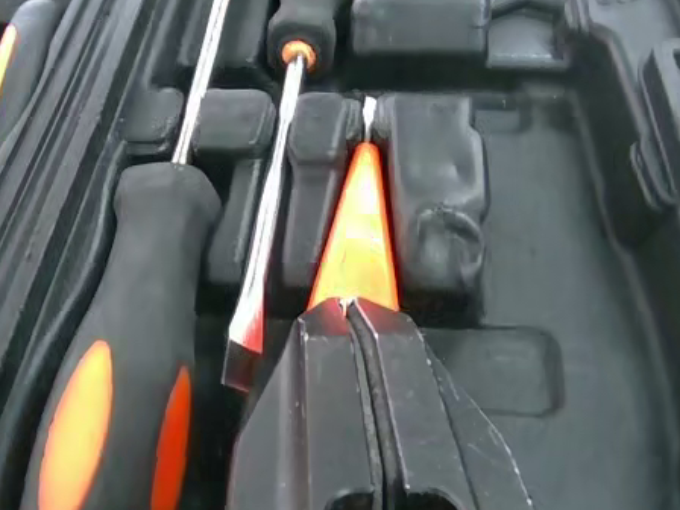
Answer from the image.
**For this photo, is pixel (x=94, y=66) or pixel (x=559, y=413) closer to the camera? Format: JSON**
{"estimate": "pixel (x=559, y=413)"}

**Check which of the small all-orange screwdriver located at (x=355, y=234) and pixel (x=152, y=486) is farther from the camera. Format: JSON**
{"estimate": "small all-orange screwdriver located at (x=355, y=234)"}

**Depth of pixel (x=158, y=378) from the viewer? Give it in inches. Format: JSON**
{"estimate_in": 4.1}

